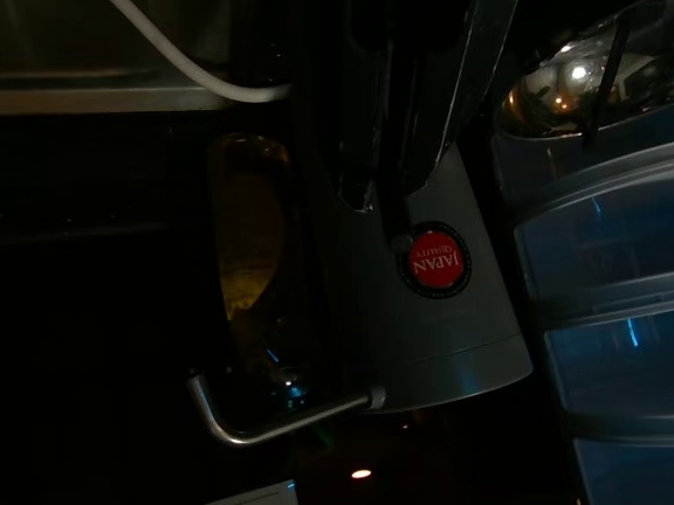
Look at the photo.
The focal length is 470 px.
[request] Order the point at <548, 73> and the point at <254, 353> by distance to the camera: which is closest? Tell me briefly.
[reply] Going with the point at <548, 73>.
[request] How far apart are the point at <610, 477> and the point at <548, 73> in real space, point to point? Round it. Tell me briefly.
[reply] Around 34 cm, point to point.
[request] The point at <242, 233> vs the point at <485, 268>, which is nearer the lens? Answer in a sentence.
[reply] The closer one is the point at <485, 268>.
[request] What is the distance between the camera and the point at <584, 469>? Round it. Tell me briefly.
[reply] Somewhere near 41 cm.
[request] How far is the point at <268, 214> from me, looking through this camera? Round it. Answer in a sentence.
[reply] I'd say 43 cm.
